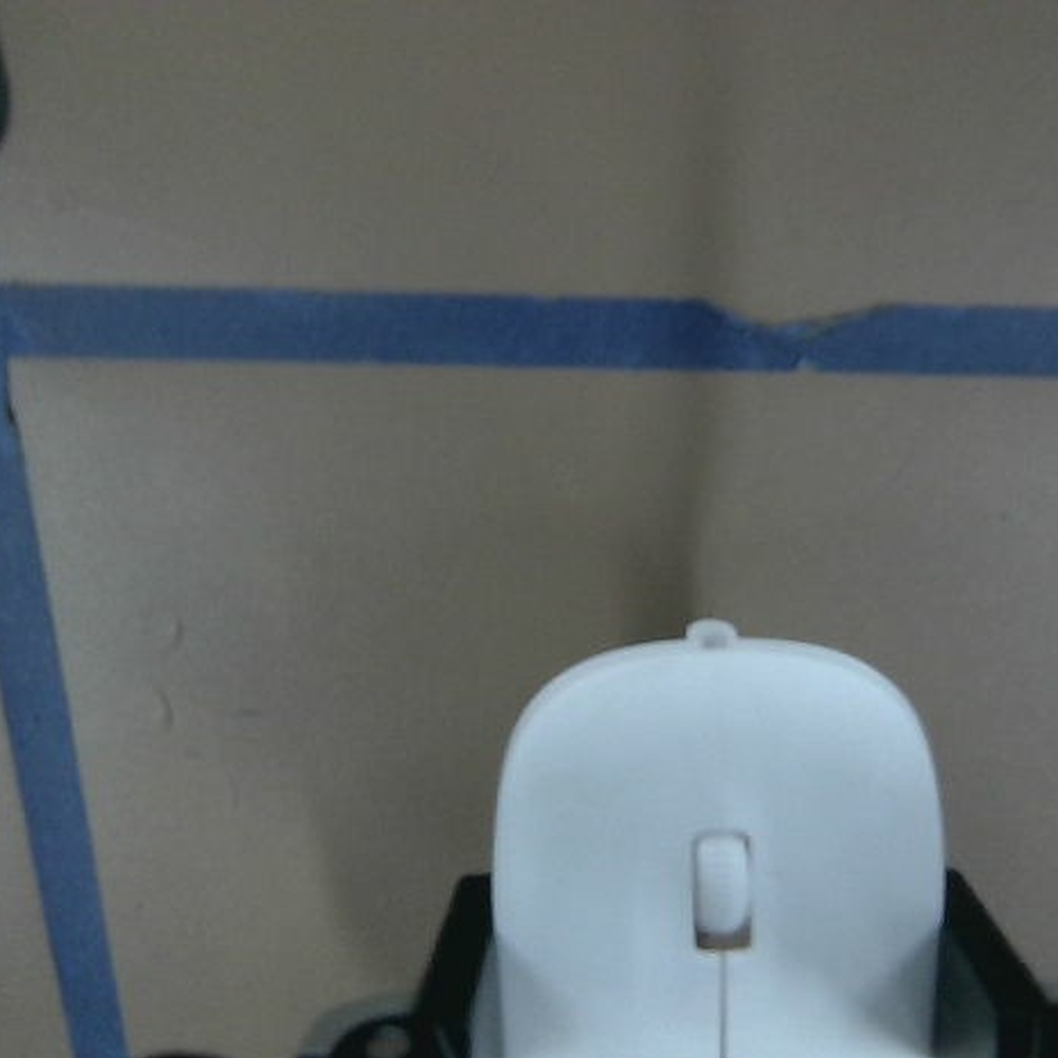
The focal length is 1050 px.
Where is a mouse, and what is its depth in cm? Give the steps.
Position in the image: (718, 827)
Opposite edges: (493, 847), (942, 873)
Span in the image = √((942 − 493)² + (873 − 847)²) = 450 px
Real span ≈ 5.5 cm
Depth = focal length × real span ÷ span in the image = 1050 × 5.5 ÷ 450 = 12.8 cm
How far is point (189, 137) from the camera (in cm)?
15.1
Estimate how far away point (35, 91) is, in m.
0.148
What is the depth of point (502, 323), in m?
0.162
